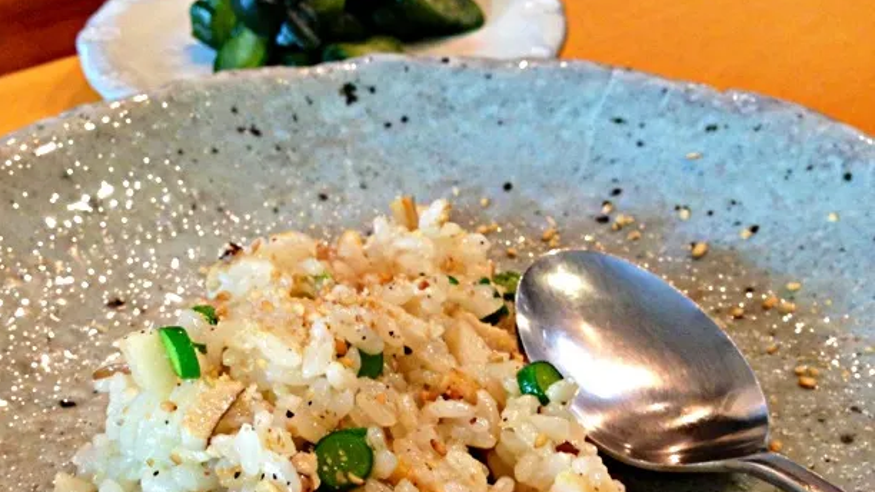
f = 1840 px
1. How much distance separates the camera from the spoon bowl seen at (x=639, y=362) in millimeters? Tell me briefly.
I'd estimate 367 mm.
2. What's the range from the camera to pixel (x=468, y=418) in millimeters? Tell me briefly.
Close to 329 mm.
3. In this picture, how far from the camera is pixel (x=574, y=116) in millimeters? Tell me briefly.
I'd estimate 405 mm.
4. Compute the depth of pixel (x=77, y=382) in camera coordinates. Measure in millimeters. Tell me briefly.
Maybe 369 mm.
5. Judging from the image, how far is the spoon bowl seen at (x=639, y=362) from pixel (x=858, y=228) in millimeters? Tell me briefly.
Roughly 54 mm.
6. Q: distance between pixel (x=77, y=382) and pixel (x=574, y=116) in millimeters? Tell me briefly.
I get 125 mm.
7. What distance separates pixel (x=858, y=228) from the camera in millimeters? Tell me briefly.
375 mm from the camera.
